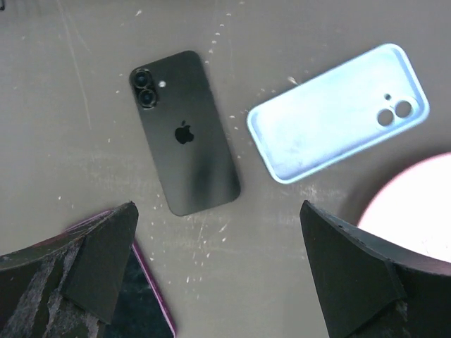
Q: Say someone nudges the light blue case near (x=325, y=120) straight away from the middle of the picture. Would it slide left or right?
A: right
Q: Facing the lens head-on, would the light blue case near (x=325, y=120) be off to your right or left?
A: left
